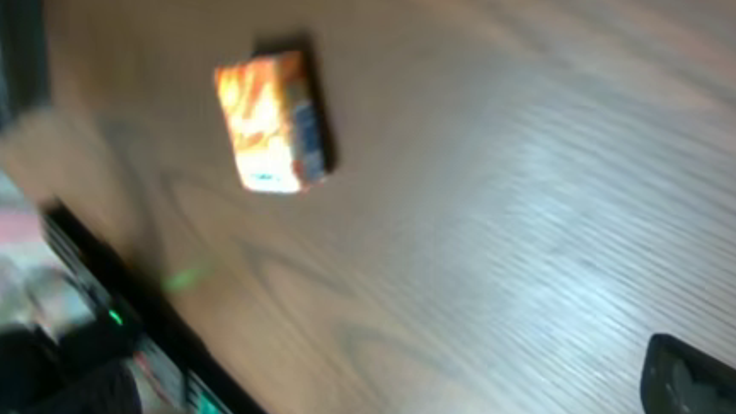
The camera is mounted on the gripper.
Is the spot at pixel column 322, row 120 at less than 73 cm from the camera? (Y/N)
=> Y
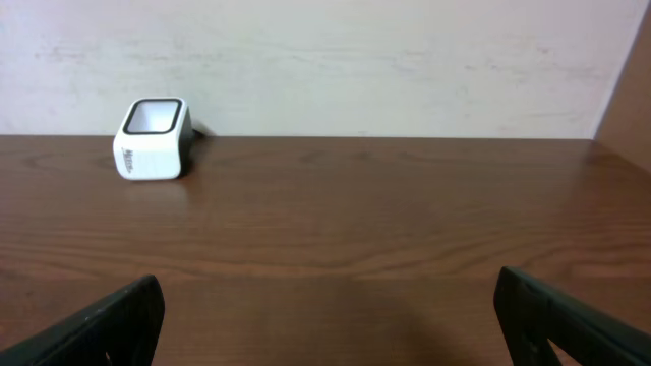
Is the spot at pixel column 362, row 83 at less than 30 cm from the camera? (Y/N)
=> N
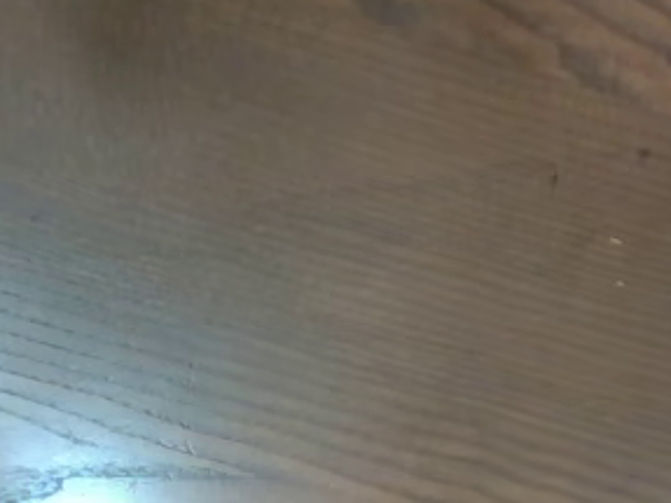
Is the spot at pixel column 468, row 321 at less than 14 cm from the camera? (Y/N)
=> N
